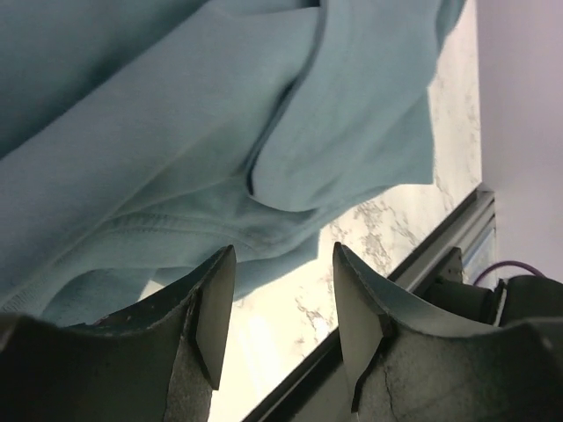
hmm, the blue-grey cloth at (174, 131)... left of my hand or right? left
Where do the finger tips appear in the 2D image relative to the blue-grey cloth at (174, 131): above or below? below
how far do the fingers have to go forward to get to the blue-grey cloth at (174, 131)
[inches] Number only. 0.5
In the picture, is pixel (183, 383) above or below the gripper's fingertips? below
